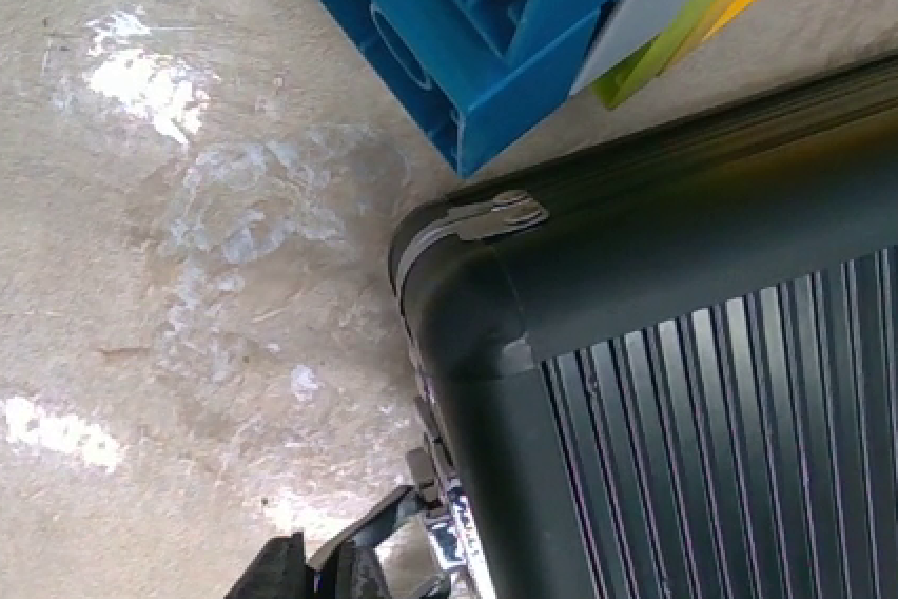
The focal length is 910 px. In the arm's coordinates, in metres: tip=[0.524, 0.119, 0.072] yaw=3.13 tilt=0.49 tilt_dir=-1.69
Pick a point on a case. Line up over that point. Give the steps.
Case: at (831, 336)
Going straight down, the gripper lands at: (316, 426)
Error right in the picture ≈ 0.077 m
Error up in the picture ≈ 0.039 m
Picture right, in the arm's axes = (cos(yaw), sin(yaw)) = (cos(3.13), sin(3.13)) = (-1.000, 0.012)
Picture up, in the arm's axes = (-sin(yaw), cos(yaw)) = (-0.012, -1.000)
Move = error right × picture right + error up × picture up = 0.077 × (-1.000, 0.012) + 0.039 × (-0.012, -1.000) = (-0.077, -0.038) m
Target = tip + move = (0.524, 0.119) + (-0.077, -0.038) = (0.447, 0.081) m
Length of the move = √((-0.077)² + (-0.038)²) = 0.086 m
Lined up to begin with (within 0.02 m)? 0.086 ≥ 0.02, so no
